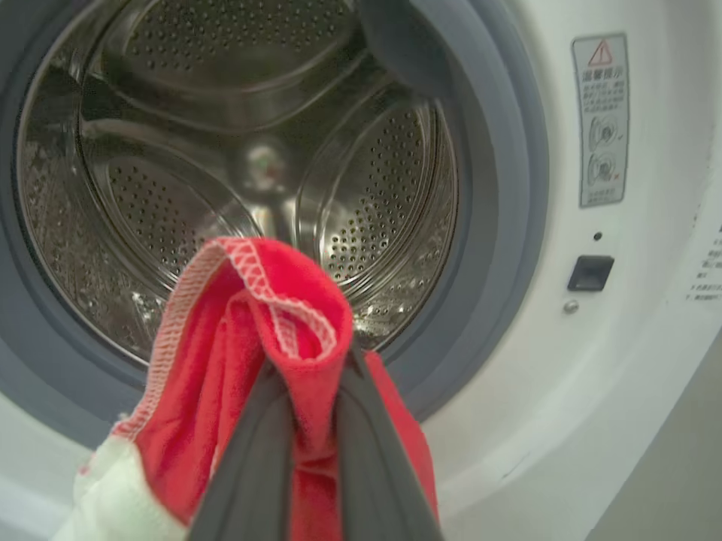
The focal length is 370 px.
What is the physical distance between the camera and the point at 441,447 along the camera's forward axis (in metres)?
0.282

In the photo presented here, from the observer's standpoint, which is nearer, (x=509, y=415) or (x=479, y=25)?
(x=479, y=25)

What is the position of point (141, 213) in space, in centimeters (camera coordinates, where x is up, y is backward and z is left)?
(9.3, -55.0, 35.0)

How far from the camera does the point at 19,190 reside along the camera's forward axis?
222 millimetres

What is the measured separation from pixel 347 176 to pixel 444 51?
399 mm

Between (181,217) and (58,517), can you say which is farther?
(181,217)

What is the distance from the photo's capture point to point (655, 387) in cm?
26.5

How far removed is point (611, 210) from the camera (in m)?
0.224

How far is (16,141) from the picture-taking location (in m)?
0.211

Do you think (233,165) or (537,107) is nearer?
(537,107)

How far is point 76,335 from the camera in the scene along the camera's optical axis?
259 mm

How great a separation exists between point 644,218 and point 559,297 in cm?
6.2

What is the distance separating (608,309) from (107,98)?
1.982ft

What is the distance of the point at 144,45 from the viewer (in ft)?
1.477

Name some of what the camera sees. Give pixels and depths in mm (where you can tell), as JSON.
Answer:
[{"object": "drum", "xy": [253, 151], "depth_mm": 543}, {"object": "grey rubber ring", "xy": [497, 226]}]

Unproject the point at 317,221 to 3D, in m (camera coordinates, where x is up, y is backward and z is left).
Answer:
(0.079, -0.593, 0.069)

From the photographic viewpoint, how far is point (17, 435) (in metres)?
0.214

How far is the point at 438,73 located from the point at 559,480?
30.4 cm
